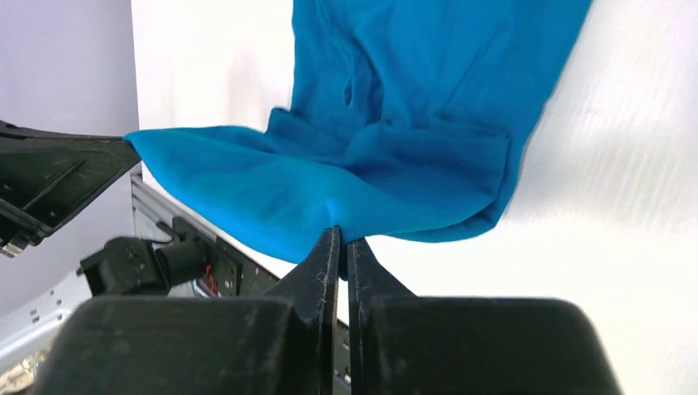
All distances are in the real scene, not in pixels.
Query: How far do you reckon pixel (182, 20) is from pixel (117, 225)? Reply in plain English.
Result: Roughly 0.474 m in a straight line.
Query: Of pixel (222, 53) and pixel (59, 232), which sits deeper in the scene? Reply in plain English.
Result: Pixel (59, 232) lies farther out.
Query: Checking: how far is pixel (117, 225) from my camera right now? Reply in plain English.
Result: Approximately 0.744 m.
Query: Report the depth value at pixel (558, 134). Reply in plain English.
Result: Roughly 0.213 m.
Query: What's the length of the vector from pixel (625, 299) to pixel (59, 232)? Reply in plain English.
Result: Around 0.846 m, point to point.
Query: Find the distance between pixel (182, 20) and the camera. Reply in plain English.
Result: About 0.488 m from the camera.
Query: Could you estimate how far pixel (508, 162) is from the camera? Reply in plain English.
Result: 0.230 m from the camera.
